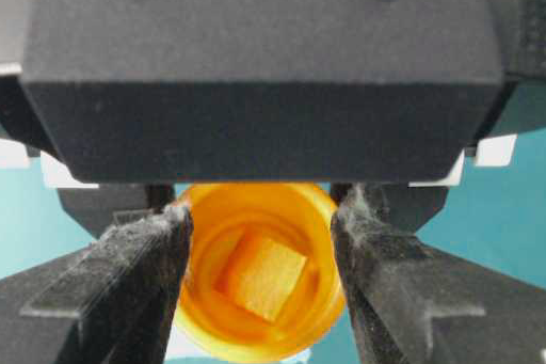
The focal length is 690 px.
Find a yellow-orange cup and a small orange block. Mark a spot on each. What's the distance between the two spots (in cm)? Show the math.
Yellow-orange cup: pixel (261, 296), depth ≈ 21.7 cm
Small orange block: pixel (263, 269), depth ≈ 21.9 cm
Difference across the image ≈ 0.8 cm
Depth difference = 21.9 - 21.7 = 0.2 cm
Total distance = √(difference across the image² + depth difference²) = √(0.8² + 0.2²) = 0.8 cm
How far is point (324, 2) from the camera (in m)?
0.070
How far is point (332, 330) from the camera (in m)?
0.315
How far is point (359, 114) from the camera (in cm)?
7.3
